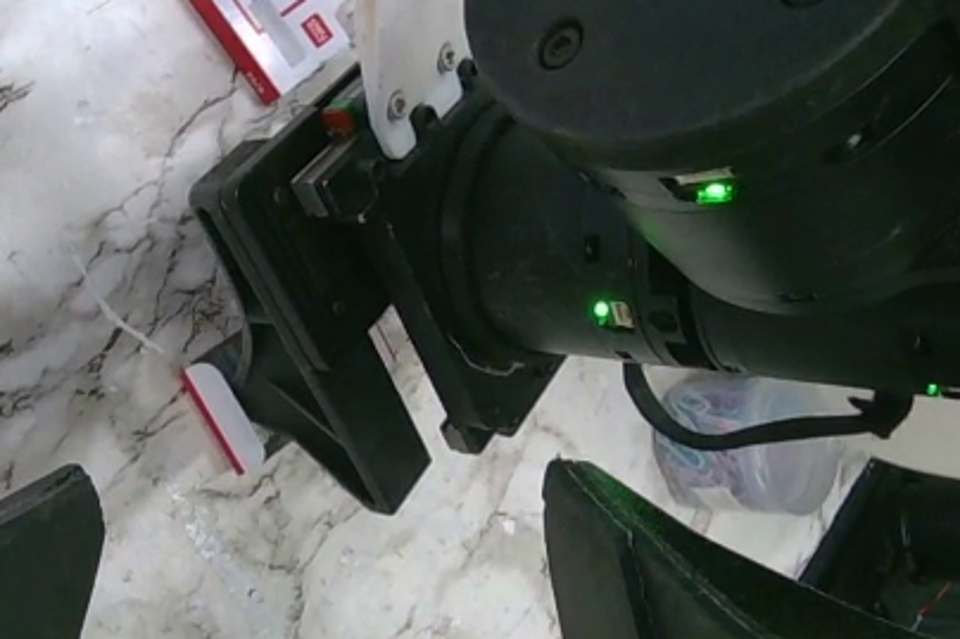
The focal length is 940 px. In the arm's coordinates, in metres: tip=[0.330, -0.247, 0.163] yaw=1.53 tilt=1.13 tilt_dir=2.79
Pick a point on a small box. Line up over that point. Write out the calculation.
Small box: pixel (264, 10)
Spot straight below the gripper: (59, 497)
Gap right in the image ≈ 0.056 m
Gap up in the image ≈ 0.160 m
Image right, in the arm's axes = (cos(yaw), sin(yaw)) = (cos(1.53), sin(1.53)) = (0.041, 0.999)
Image up, in the arm's axes = (-sin(yaw), cos(yaw)) = (-0.999, 0.041)
Move = gap right × image right + gap up × image up = 0.056 × (0.041, 0.999) + 0.160 × (-0.999, 0.041) = (-0.158, 0.063) m
Target = tip + move = (0.330, -0.247) + (-0.158, 0.063) = (0.172, -0.184) m
Distance to move = √((-0.158)² + 0.063²) = 0.170 m
Lined up before the move (within 0.02 m)? 0.170 ≥ 0.02, so no
